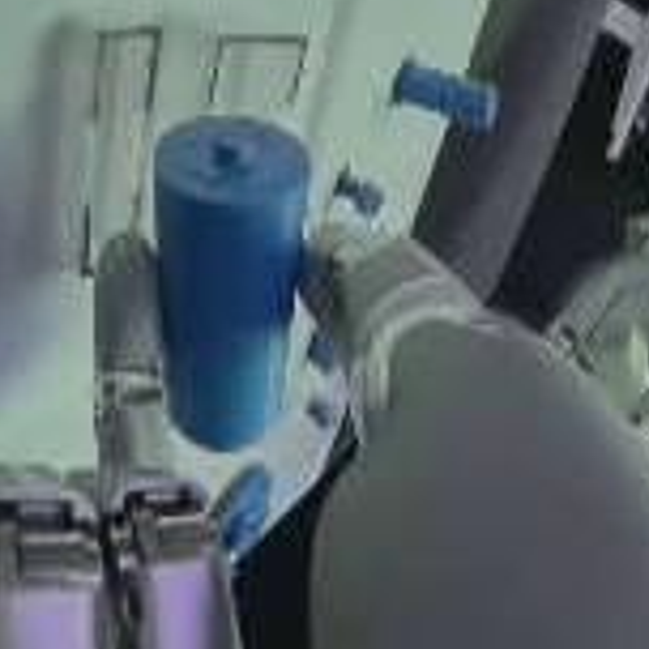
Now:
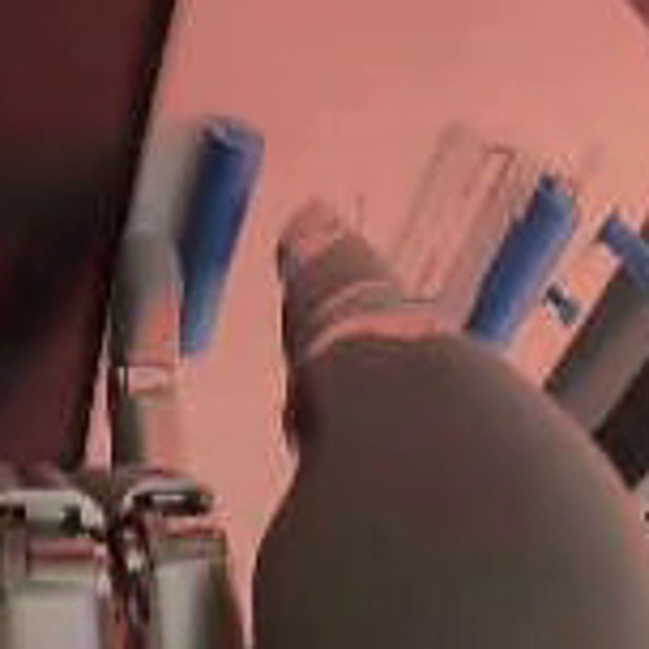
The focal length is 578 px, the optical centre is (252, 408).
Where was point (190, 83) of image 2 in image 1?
out of view
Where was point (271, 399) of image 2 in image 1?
out of view
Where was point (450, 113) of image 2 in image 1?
[49, 11]
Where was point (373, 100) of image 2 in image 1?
out of view
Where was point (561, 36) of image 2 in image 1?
out of view
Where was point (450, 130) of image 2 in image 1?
[60, 33]
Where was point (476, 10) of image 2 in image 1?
out of view
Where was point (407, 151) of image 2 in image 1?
out of view
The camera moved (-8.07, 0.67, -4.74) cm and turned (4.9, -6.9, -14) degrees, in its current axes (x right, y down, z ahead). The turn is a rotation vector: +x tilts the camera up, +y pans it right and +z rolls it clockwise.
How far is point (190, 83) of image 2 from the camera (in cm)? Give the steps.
In image 1: out of view, so can't triangulate
Estimated depth ≈ 12.2 cm
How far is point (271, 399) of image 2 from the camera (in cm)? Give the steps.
In image 1: out of view, so can't triangulate
Estimated depth ≈ 21.6 cm
